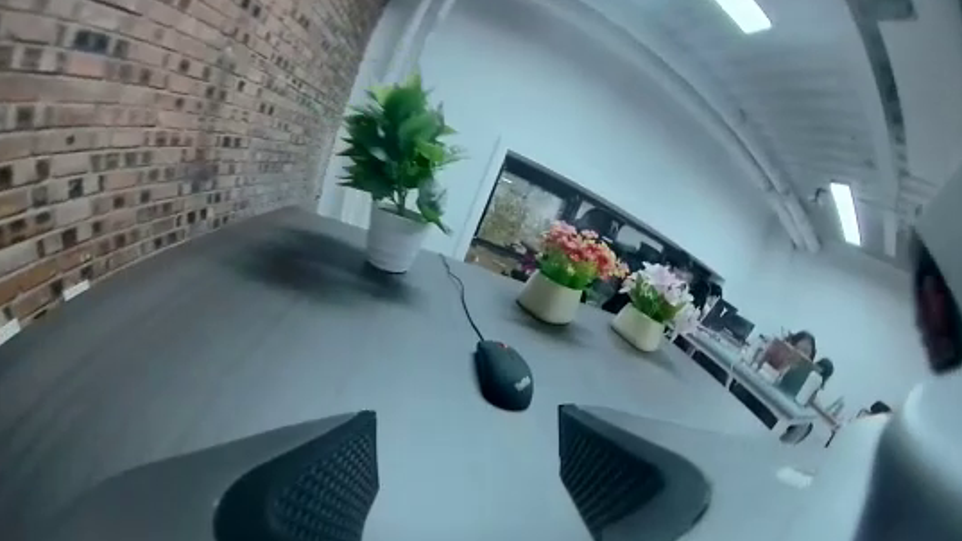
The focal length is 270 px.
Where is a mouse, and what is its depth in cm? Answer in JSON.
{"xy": [506, 375], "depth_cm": 27.5}
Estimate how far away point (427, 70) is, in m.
1.836
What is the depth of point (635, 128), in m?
2.201
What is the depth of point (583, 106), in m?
2.098
